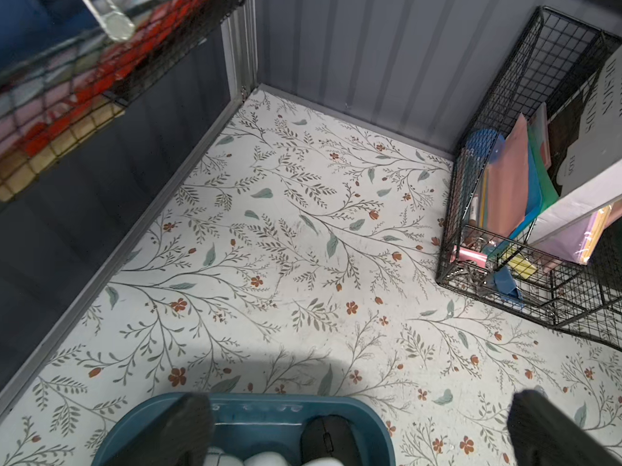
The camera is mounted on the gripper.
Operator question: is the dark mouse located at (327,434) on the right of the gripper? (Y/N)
N.
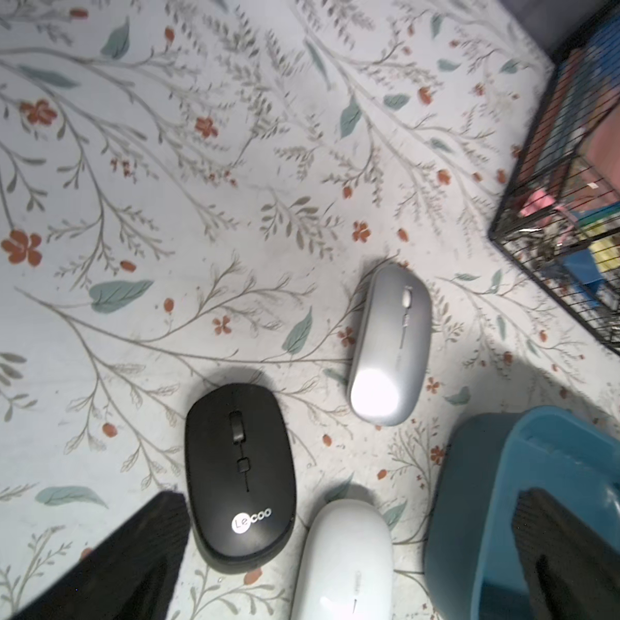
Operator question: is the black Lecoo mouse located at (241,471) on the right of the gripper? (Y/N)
N.
